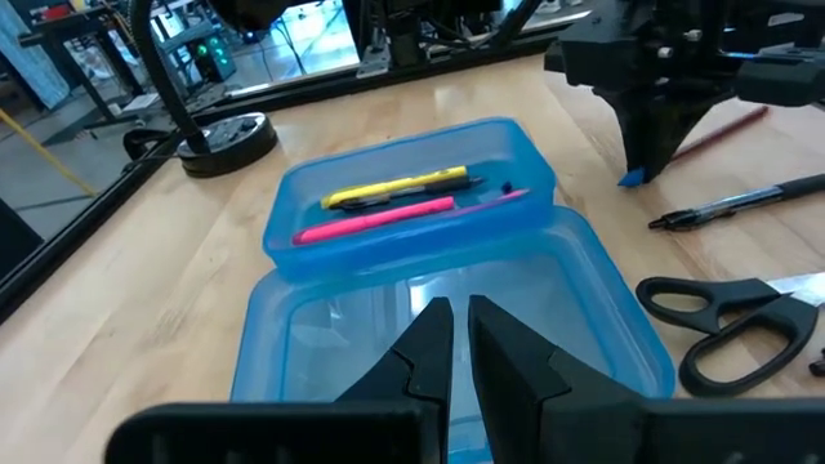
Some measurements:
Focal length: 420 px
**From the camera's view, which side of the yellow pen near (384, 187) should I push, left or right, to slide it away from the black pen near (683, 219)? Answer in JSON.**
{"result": "right"}

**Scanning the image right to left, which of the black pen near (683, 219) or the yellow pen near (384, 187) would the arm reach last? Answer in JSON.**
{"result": "the yellow pen"}

